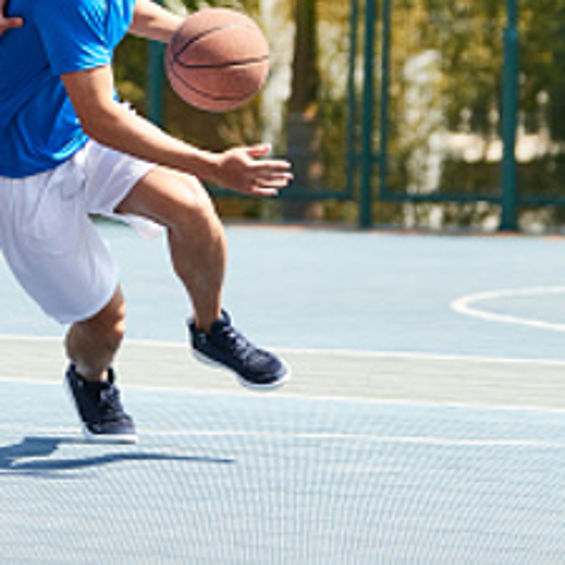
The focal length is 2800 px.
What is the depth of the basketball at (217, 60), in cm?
722.7
